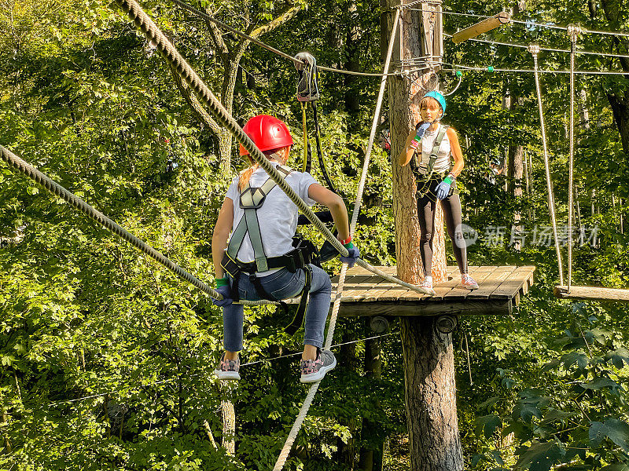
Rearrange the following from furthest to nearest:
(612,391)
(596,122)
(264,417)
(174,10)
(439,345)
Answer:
(596,122), (264,417), (174,10), (439,345), (612,391)

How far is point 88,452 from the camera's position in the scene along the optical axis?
8781 millimetres

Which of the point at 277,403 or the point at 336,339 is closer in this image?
the point at 277,403

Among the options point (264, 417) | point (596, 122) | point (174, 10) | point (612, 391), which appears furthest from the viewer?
point (596, 122)

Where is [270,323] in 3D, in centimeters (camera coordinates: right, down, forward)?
(-72, 145, 1189)

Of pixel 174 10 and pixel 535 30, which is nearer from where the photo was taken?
pixel 174 10

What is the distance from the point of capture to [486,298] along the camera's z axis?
15.4 feet

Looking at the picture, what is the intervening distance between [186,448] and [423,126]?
5.68 meters

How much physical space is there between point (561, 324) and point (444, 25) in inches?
205

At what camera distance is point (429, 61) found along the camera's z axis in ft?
17.4

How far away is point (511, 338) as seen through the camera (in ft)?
38.8

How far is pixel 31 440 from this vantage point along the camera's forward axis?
29.2 feet

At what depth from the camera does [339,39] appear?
42.4 ft

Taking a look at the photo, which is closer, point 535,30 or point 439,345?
point 439,345

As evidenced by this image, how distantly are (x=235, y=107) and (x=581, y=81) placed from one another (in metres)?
5.55

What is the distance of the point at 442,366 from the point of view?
567 centimetres

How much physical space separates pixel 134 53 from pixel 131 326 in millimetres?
4701

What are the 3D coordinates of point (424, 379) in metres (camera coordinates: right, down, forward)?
(0.86, 1.14, 5.65)

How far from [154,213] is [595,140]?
7.89 meters

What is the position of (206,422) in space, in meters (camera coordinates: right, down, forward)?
(-1.45, 2.51, 9.62)

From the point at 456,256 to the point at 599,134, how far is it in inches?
350

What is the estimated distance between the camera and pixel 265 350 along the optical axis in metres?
12.4

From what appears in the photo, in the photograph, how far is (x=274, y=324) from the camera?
468 inches
